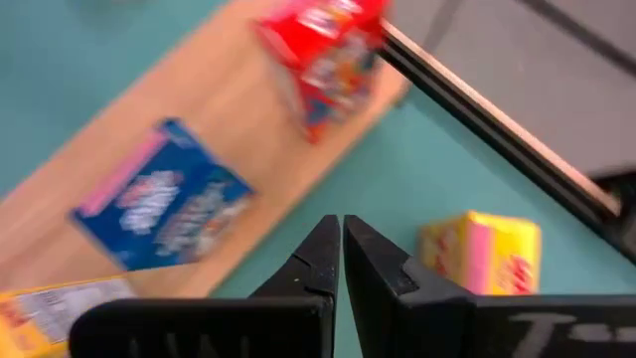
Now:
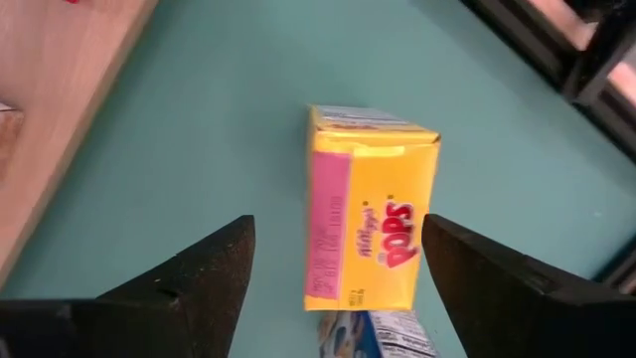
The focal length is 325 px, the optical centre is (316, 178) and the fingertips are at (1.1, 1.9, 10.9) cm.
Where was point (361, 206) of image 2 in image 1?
[497, 259]
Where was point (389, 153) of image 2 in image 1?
[511, 229]
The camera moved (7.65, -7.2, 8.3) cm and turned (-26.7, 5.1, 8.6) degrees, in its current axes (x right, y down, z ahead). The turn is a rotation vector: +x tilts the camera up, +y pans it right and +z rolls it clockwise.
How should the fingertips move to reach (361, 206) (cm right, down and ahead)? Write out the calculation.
In image 1: (497, 259)
Lens distortion: small
Corrected for the turn = (497, 259) rotated by (26.7, -5.1, -8.6) degrees = (461, 80)
Disparity in y = 80 - 206 = -126 px
Pixels from centre = 80 - 178 = -98 px
Depth = (focal length × move down - pixels from centre × move ahead) / disparity = (325 × (-7.2) - (-98) × 8.3) / (-126) = (-2340 - (-813.4)) / (-126) = -1526.6 / (-126) = 12.1 cm
Right of the camera = (x - centre x) × depth / focal length = (361 - 316) × 12.1 / 325 = 1.7 cm
Down from the camera = (y - centre y) × depth / focal length = (206 - 178) × 12.1 / 325 = 1.0 cm
From the fingertips = (right, down, depth) - fingertips = (1.7, 1.0, 12.1) - (1.1, 1.9, 10.9) = (0.6, -0.9, 1.2) cm
Between the fingers? maybe
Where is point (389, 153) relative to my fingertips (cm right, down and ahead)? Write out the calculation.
In image 1: (511, 229)
Lens distortion: small
Corrected for the turn = (511, 229) rotated by (26.7, -5.1, -8.6) degrees = (477, 47)
Disparity in y = 47 - 153 = -106 px
Pixels from centre = 47 - 178 = -131 px
Depth = (focal length × move down - pixels from centre × move ahead) / disparity = (325 × (-7.2) - (-131) × 8.3) / (-106) = (-2340 - (-1087.3)) / (-106) = -1252.7 / (-106) = 11.8 cm
Right of the camera = (x - centre x) × depth / focal length = (389 - 316) × 11.8 / 325 = 2.7 cm
Down from the camera = (y - centre y) × depth / focal length = (153 - 178) × 11.8 / 325 = -0.9 cm
From the fingertips = (right, down, depth) - fingertips = (2.7, -0.9, 11.8) - (1.1, 1.9, 10.9) = (1.6, -2.8, 0.9) cm
Between the fingers? no
